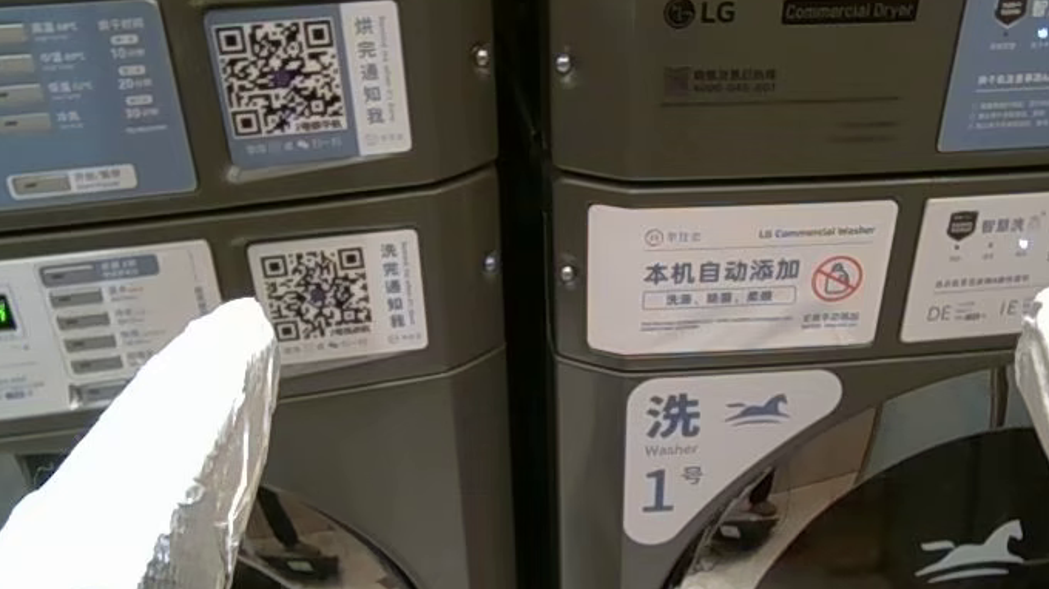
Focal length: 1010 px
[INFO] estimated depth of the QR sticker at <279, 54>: 21 in.
